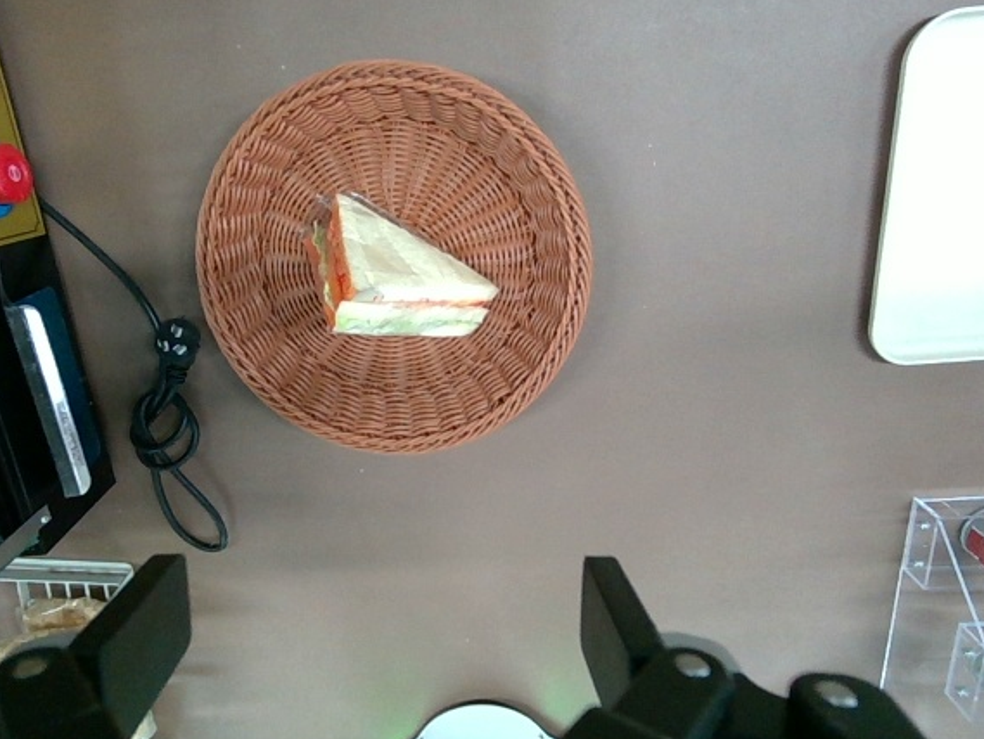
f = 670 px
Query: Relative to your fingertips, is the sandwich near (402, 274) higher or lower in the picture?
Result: higher
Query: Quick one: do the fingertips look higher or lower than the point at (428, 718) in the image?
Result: higher
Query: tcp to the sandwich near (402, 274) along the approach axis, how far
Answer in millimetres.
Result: around 304 millimetres
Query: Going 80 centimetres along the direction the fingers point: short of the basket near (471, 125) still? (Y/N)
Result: N
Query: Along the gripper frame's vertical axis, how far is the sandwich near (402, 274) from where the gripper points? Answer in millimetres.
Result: 55 millimetres up
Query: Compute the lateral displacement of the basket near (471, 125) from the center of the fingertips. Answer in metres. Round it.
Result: 0.04 metres right
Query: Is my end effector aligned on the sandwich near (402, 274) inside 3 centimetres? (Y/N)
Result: N
